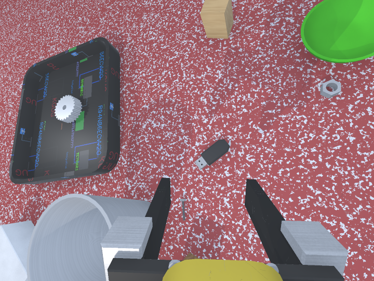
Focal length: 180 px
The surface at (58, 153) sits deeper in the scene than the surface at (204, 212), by 9.6 cm.
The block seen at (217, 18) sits 23.2 cm from the camera.
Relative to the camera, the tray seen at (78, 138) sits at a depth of 30.7 cm.
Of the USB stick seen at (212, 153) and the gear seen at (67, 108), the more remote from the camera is the gear.
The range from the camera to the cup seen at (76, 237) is 19.1 cm.
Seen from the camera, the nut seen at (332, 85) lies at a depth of 20.0 cm.
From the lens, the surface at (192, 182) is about 23.1 cm away.
